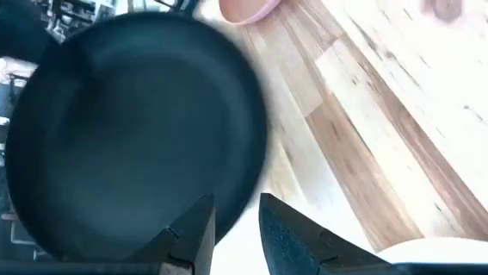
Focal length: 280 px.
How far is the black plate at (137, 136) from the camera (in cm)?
21.5
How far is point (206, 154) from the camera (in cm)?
21.7
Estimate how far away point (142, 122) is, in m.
0.22
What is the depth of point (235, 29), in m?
0.47
